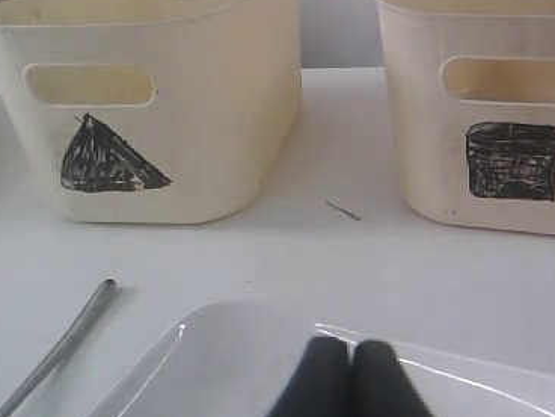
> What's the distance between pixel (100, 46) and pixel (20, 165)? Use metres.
0.225 metres
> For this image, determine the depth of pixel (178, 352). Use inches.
14.7 inches
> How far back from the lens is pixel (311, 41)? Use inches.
27.9 inches
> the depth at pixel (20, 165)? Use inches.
23.4 inches
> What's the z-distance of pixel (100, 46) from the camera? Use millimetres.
403 millimetres
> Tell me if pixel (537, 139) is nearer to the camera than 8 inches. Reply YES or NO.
NO
